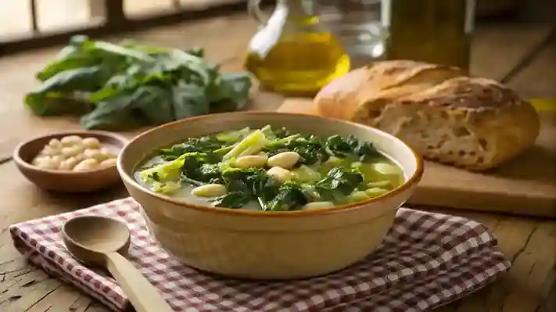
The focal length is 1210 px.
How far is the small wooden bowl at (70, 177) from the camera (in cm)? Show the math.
Edges: (13, 152), (119, 152)
True size: about 7.8 cm
Apparent size = 119 - 13 = 106 px
Depth = focal length * true size / apparent size = 1210 * 7.8 / 106 = 89.0 cm
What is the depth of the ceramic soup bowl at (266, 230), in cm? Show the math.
Edges: (118, 173), (422, 173)
True size: about 17.9 cm
Apparent size = 422 - 118 = 304 px
Depth = focal length * true size / apparent size = 1210 * 17.9 / 304 = 71.2 cm
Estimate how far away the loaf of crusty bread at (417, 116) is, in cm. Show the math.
Edges: (333, 80), (533, 143)
True size: about 17.0 cm
Apparent size = sqrt((533 - 333)^2 + (143 - 80)^2) = 210 px
Depth = focal length * true size / apparent size = 1210 * 17.0 / 210 = 98.0 cm
